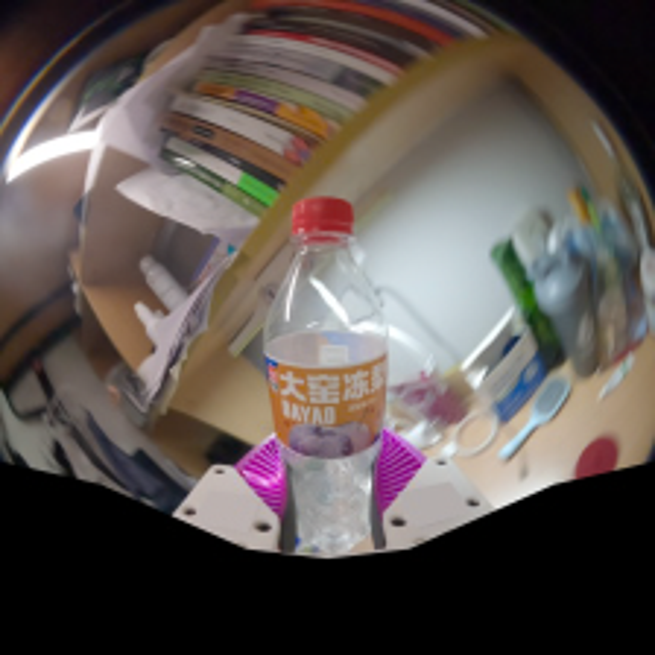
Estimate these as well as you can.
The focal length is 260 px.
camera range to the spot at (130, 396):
522 mm
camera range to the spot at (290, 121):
197 mm
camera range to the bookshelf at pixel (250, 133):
211 mm
